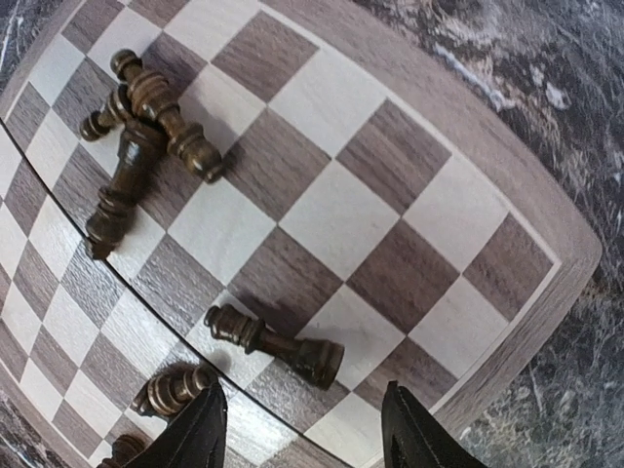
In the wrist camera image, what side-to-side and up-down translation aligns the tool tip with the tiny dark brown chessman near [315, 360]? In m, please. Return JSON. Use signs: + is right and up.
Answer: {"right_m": 0.004, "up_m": 0.003}
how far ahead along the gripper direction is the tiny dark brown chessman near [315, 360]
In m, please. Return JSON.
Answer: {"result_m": 0.016}
